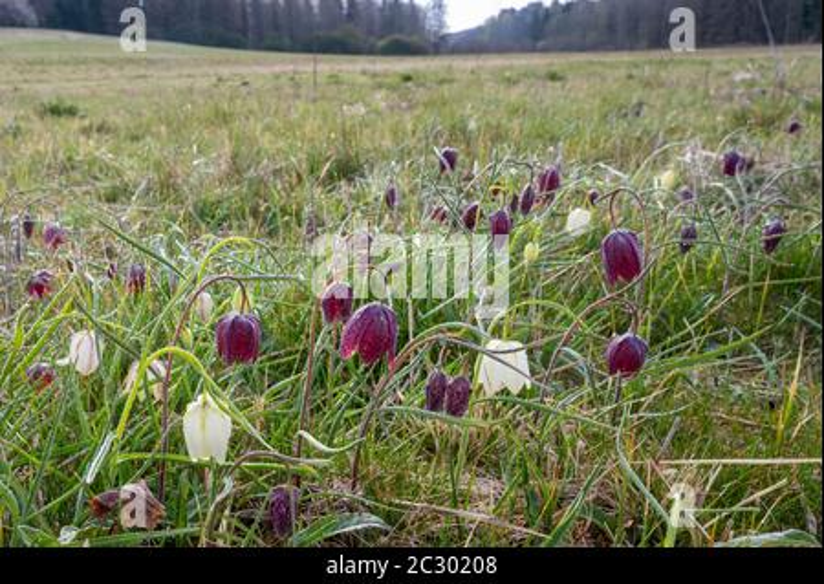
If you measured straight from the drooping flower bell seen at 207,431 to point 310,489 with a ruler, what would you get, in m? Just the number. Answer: 0.106
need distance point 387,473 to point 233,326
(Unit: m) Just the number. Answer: 0.146
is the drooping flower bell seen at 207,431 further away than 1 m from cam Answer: Nope
